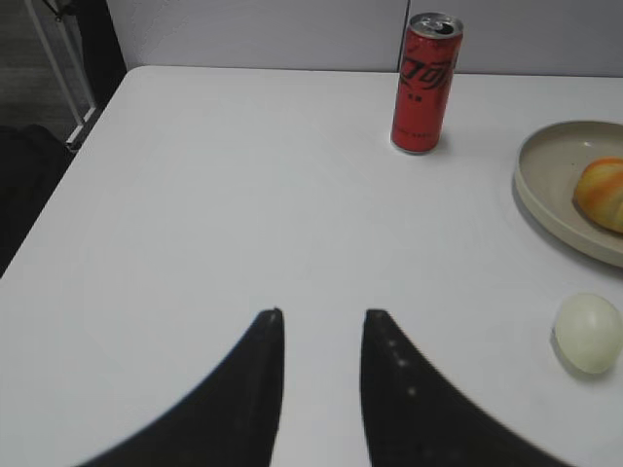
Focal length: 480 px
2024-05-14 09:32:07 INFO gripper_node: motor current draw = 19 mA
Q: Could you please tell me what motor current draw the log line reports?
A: The log line reports a motor current draw of 19 mA.
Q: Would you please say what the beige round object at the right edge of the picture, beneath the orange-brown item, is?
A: It is a shallow dish that looks like a plate.
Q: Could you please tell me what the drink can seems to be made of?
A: The drink can seems to be made of metal.
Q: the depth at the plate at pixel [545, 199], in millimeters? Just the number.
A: 462
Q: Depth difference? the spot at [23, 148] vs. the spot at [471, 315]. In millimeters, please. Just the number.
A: 406
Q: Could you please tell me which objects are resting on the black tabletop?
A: The tabletop is actually white rather than black, and a drink can, a dish with a bread-like item on it and a pale egg-shaped object are resting on it.
